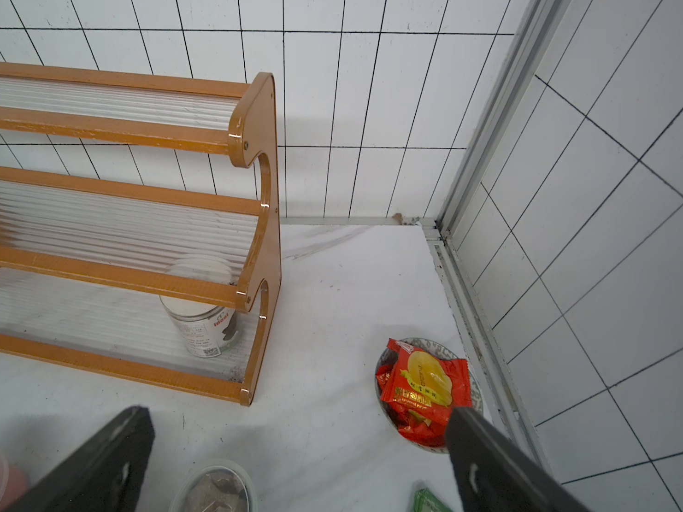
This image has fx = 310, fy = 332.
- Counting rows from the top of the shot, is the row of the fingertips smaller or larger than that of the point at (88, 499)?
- Smaller.
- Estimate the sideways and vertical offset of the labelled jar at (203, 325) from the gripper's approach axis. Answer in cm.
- 11.2 cm to the left and 14.6 cm down.
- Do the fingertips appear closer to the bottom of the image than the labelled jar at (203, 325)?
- Yes.
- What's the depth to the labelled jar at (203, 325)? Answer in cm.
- 35.5 cm.
